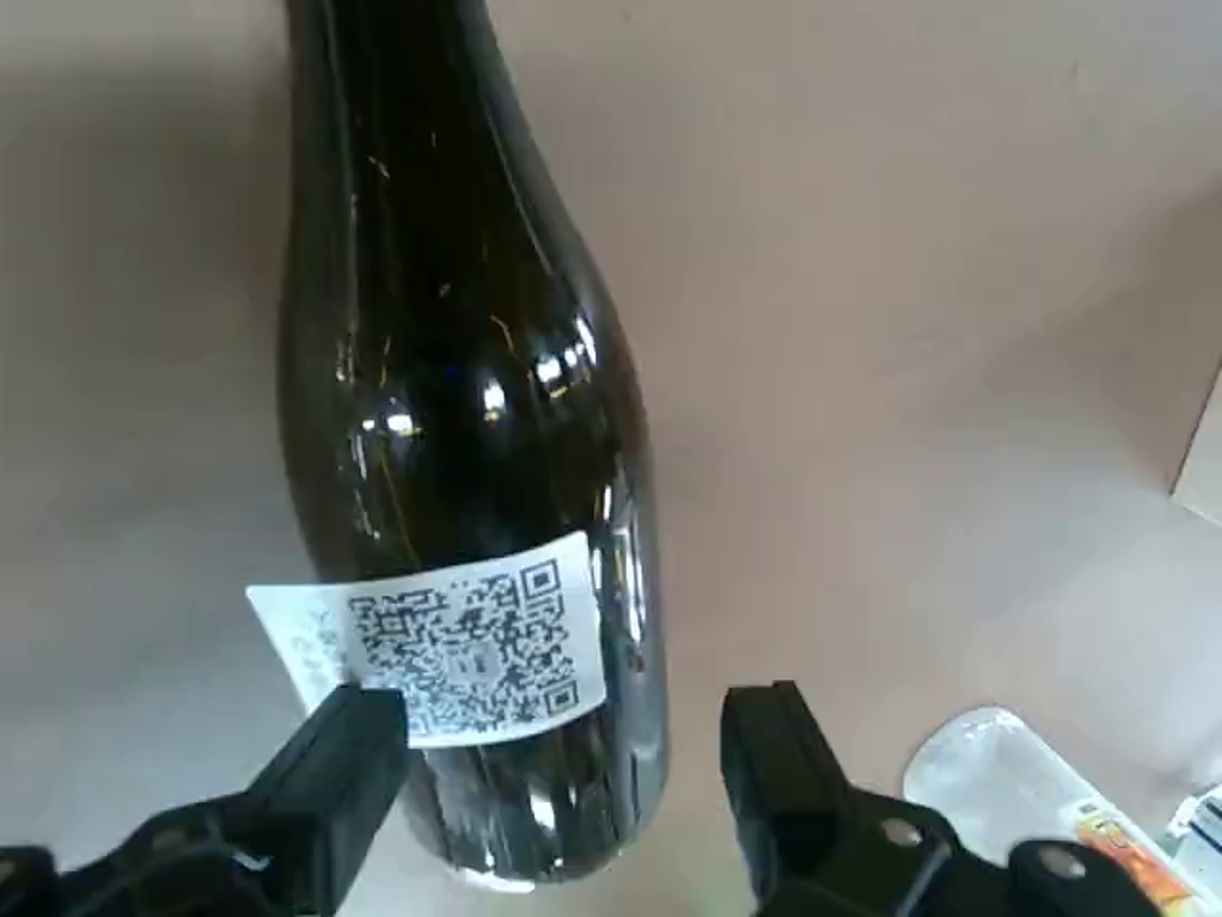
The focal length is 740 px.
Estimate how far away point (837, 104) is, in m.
0.220
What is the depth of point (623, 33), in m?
0.186
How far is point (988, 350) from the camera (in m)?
0.300
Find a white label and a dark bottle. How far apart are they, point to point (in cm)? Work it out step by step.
White label: at (443, 644), depth ~ 15.3 cm
Dark bottle: at (461, 438), depth ~ 14.5 cm
Offset across the image ~ 4.3 cm
Depth offset = 15.3 - 14.5 = 0.8 cm
Distance = sqrt(offset across the image**2 + depth offset**2) = sqrt(4.3**2 + 0.8**2) = 4.4 cm
